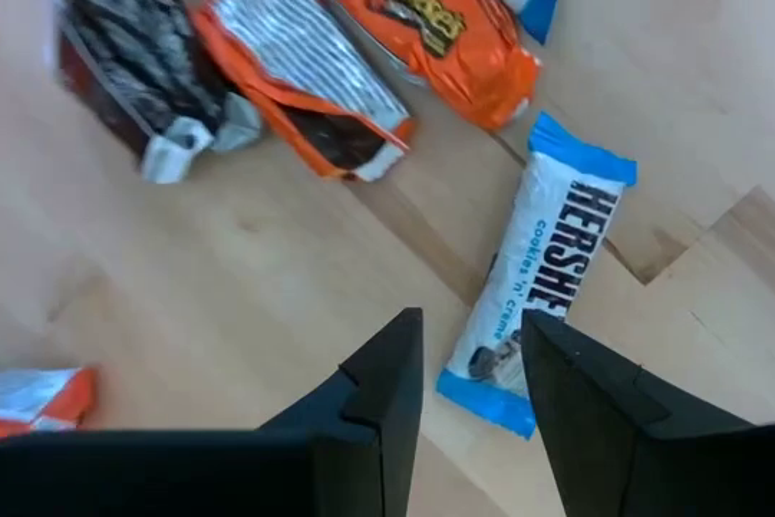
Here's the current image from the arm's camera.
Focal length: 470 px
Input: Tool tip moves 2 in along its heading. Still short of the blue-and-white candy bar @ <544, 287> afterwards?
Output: No
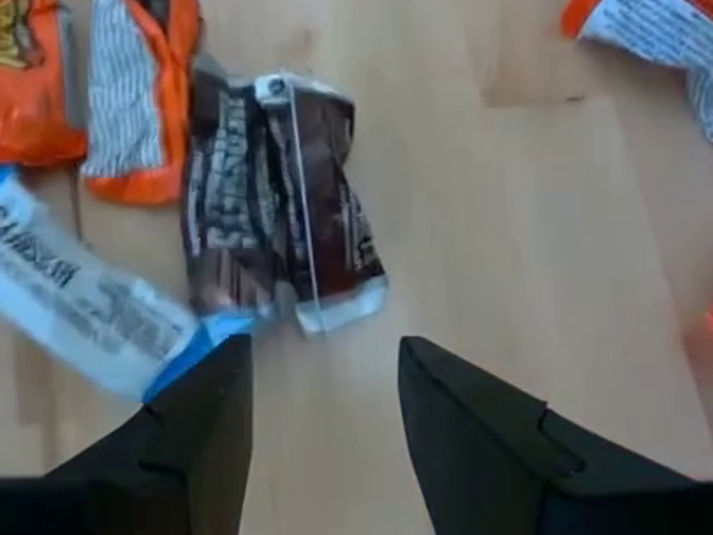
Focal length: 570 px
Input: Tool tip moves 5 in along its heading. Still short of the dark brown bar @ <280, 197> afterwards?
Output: No
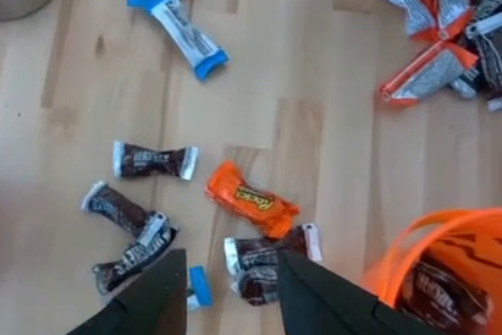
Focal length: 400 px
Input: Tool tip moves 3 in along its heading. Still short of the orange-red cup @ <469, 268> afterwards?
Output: Yes
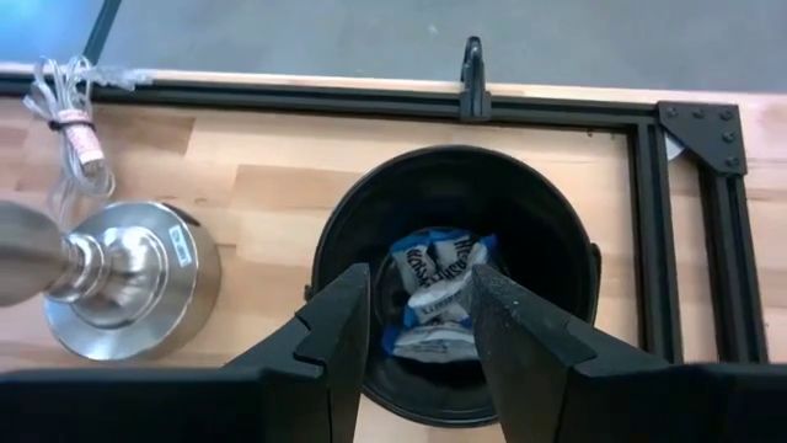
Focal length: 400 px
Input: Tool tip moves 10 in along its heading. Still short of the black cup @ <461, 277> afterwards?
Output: No
